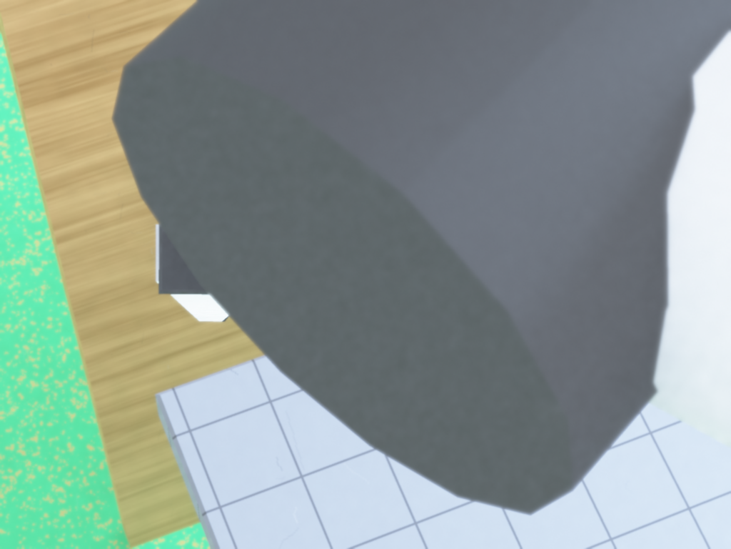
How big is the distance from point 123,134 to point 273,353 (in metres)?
0.048

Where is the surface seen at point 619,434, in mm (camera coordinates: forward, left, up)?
(264, -37, -23)

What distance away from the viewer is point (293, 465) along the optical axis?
2.813ft

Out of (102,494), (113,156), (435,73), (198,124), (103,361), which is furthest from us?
(102,494)

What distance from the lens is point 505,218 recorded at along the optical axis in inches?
9.25

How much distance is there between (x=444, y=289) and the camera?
0.242m

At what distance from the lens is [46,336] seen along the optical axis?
165.9cm

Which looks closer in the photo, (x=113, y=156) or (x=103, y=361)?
(x=113, y=156)

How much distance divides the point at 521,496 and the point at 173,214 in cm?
7.2

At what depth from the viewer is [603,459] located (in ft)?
2.837

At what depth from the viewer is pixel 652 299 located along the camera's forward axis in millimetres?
250

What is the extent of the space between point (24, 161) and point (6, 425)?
26.9 cm

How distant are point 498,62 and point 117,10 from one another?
2.210 feet

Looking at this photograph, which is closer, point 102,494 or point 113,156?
point 113,156

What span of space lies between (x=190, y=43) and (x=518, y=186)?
5.0 cm

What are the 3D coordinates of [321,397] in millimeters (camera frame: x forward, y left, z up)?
(309, 7, -21)

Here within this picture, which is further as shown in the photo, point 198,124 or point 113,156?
point 113,156

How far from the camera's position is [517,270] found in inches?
9.23

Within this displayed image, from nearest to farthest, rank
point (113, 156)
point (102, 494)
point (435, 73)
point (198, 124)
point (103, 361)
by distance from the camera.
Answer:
point (435, 73) < point (198, 124) < point (113, 156) < point (103, 361) < point (102, 494)

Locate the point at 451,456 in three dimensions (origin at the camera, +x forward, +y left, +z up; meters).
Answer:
(0.286, -0.013, -0.028)

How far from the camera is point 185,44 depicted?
0.828ft

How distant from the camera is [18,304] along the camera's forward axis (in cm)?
167.3

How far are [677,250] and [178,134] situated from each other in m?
0.075
